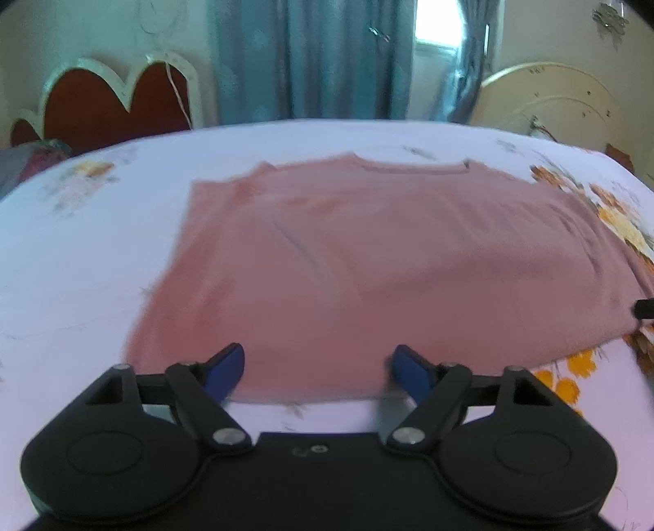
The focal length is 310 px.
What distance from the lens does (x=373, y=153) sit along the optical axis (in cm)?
39.0

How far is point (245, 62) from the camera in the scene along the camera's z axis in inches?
39.86

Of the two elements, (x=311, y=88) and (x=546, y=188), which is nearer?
(x=546, y=188)

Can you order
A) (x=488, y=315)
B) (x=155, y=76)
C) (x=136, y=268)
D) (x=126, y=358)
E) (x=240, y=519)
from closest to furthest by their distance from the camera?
(x=240, y=519) → (x=126, y=358) → (x=488, y=315) → (x=136, y=268) → (x=155, y=76)

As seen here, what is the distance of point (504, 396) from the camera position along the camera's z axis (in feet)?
0.24

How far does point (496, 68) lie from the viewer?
1.07m

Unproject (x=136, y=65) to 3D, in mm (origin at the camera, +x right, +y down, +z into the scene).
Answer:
(-849, -995, 974)

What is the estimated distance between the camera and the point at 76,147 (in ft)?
3.74

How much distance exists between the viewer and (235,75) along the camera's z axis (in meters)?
1.05

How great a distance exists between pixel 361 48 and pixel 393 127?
2.795 ft

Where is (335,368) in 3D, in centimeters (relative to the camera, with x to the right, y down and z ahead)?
(0.8, 4.5, 15.1)

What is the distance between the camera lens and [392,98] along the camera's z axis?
1.12 m

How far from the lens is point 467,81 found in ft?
3.44

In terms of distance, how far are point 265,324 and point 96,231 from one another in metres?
0.24

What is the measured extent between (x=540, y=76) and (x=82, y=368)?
192.0 centimetres

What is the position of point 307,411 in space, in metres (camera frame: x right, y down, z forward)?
(-0.006, 0.064, 0.138)

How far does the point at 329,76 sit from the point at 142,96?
34.30 inches

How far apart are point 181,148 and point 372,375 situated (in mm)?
466

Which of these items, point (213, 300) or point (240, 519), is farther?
point (213, 300)

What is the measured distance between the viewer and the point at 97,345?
6.16 inches

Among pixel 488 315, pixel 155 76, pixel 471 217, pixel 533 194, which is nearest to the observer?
pixel 488 315

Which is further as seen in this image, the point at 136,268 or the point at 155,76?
the point at 155,76

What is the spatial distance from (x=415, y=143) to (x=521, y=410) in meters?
0.46
